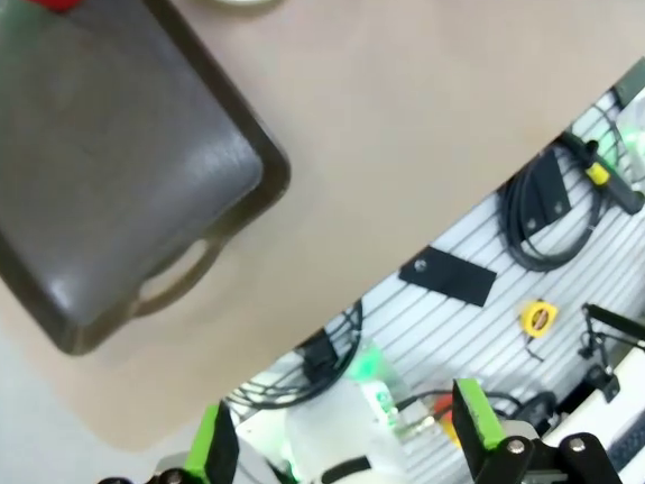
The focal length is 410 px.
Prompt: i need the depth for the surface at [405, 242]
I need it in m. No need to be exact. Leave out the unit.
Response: 0.40

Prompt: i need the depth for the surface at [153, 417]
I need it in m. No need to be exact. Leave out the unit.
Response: 0.38

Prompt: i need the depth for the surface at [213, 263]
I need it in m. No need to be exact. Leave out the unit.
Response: 0.36

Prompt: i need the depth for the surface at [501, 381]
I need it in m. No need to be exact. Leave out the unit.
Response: 0.64

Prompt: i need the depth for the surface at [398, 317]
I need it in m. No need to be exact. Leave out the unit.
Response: 0.57

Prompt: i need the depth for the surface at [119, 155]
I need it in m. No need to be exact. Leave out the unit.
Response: 0.33

